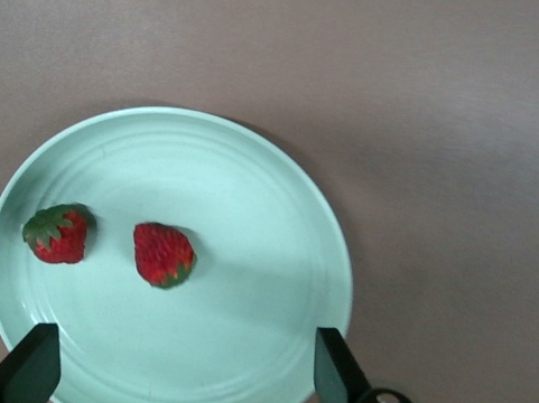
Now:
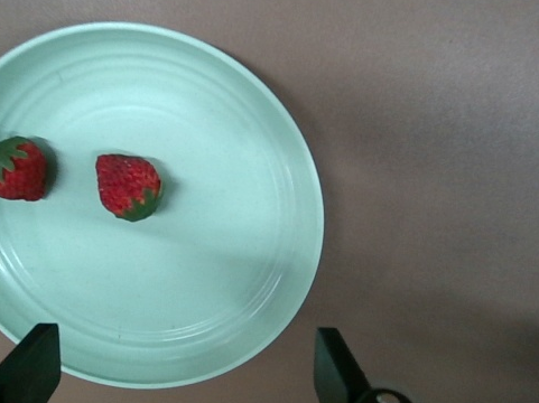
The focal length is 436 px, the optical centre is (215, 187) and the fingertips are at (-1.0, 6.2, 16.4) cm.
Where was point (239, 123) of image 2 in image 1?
[269, 193]
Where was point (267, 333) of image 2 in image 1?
[295, 393]
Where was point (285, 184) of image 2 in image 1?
[312, 250]
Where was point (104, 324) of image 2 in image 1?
[135, 381]
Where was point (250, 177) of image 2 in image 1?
[279, 244]
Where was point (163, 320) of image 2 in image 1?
[192, 378]
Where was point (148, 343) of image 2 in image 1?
[177, 400]
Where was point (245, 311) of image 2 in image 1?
[274, 371]
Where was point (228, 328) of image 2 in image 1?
[257, 387]
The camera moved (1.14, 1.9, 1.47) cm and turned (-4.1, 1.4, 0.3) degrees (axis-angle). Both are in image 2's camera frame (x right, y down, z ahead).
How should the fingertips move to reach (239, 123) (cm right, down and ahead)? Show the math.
In image 1: (269, 193)
Lens distortion: small
Corrected for the turn = (269, 193) rotated by (4.1, -1.4, -0.3) degrees = (258, 162)
Parallax in y = 162 - 123 = 39 px
Pixels from centre = 162 - 187 = -25 px
Depth = (focal length · move down - pixels from centre · move ahead) / parallax = (436 · 1.9 - (-25) · 1.47) / 39 = (828.4 - (-36.75)) / 39 = 865.15 / 39 = 22.2 cm
Right of the camera = (x - centre x) · depth / focal length = (239 - 215) · 22.2 / 436 = 1.2 cm
Down from the camera = (y - centre y) · depth / focal length = (123 - 187) · 22.2 / 436 = -3.3 cm
From the fingertips = (right, down, depth) - fingertips = (1.2, -3.3, 22.2) - (-1.0, 6.2, 16.4) = (2.2, -9.5, 5.8) cm
Between the fingers? no
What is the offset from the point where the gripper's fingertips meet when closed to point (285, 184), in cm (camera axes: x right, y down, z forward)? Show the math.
In image 1: (312, 250)
Lens distortion: small
Corrected for the turn = (312, 250) rotated by (4.1, -1.4, -0.3) degrees = (300, 218)
Parallax in y = 218 - 184 = 34 px
Pixels from centre = 218 - 187 = 31 px
Depth = (focal length · move down - pixels from centre · move ahead) / parallax = (436 · 1.9 - 31 · 1.47) / 34 = (828.4 - 45.57) / 34 = 782.83 / 34 = 23.0 cm
Right of the camera = (x - centre x) · depth / focal length = (285 - 215) · 23.0 / 436 = 3.7 cm
Down from the camera = (y - centre y) · depth / focal length = (184 - 187) · 23.0 / 436 = -0.2 cm
From the fingertips = (right, down, depth) - fingertips = (3.7, -0.2, 23.0) - (-1.0, 6.2, 16.4) = (4.7, -6.4, 6.6) cm
Between the fingers? no
